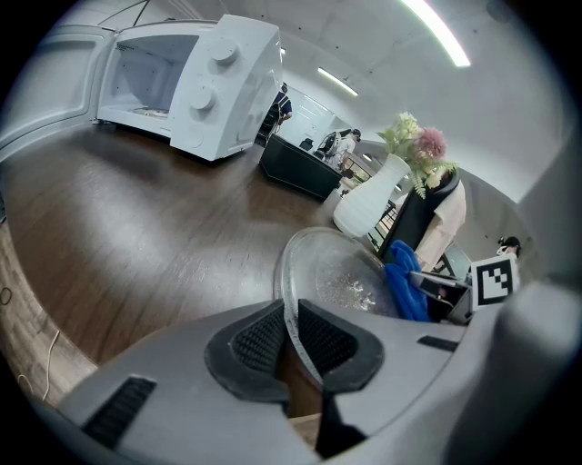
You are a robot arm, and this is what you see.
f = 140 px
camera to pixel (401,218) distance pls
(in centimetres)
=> 32.9 centimetres.
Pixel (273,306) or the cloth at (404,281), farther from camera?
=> The cloth at (404,281).
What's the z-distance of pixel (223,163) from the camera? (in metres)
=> 0.257 metres.
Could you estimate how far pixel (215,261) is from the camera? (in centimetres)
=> 11.3 centimetres.
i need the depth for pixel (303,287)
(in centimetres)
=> 13.9 centimetres.
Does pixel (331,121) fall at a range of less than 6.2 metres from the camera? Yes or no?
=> Yes.
